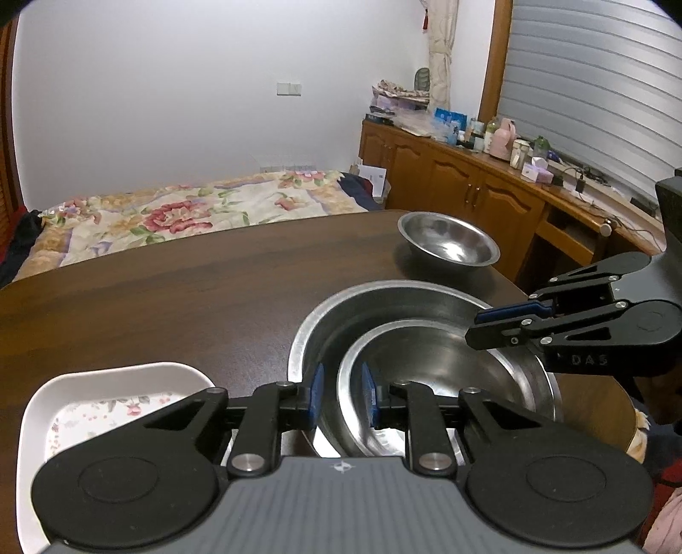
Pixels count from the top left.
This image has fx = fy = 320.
What's the distance from my viewpoint to the surface at (540,108) in m? Reply in plain English.
Answer:
The depth is 1.33 metres.
Where along the depth axis is the surface at (160,221), counting from the camera in m? Reply in plain English.
Answer:
0.97 metres from the camera.
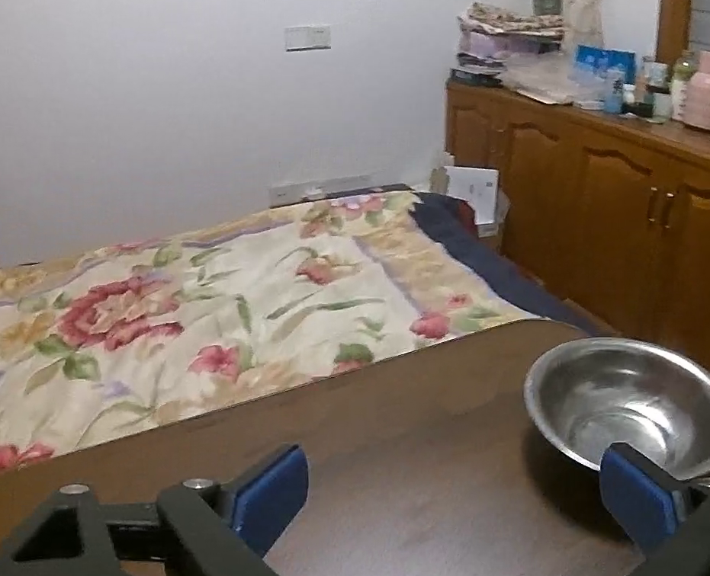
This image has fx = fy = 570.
What's the distance from my viewpoint to the surface at (256,166) in m? Reply in plain English.
Answer:
The depth is 2.11 metres.
Where along the depth axis is the surface at (196,539), counting from the camera in m? Reply in plain English.
Answer:
0.08 metres from the camera.
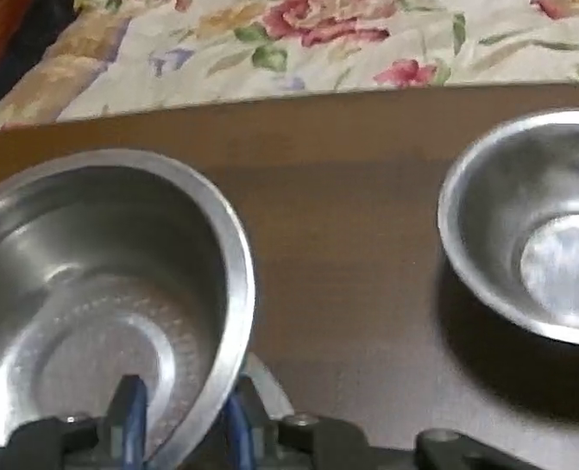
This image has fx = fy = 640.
What's the distance from my viewpoint to the surface at (428,355) in m? Reply in plain English.
Answer:
The depth is 0.26 metres.
Where along the depth axis is the surface at (267,37), counting from the camera in m? Reply in plain English.
Answer:
1.12 metres from the camera.
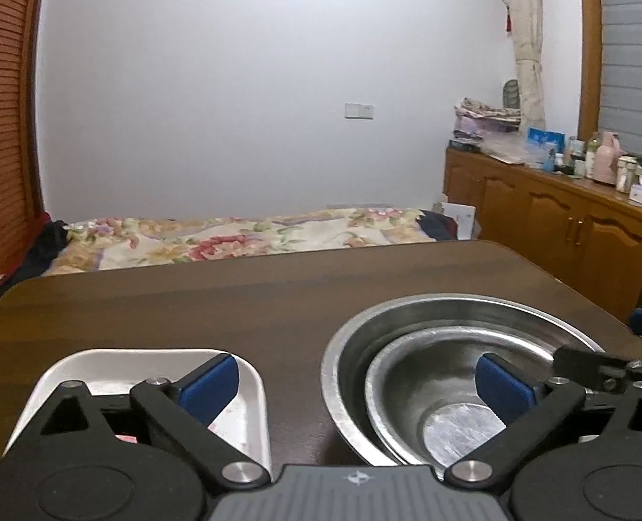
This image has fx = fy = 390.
What's the distance from my viewpoint to the surface at (580,285) in m? Reply in plain English.
Answer:
The depth is 1.30 metres.
Where along the depth axis is the surface at (589,288), counting from the camera in m? Reply in plain English.
Answer:
1.25 metres from the camera.
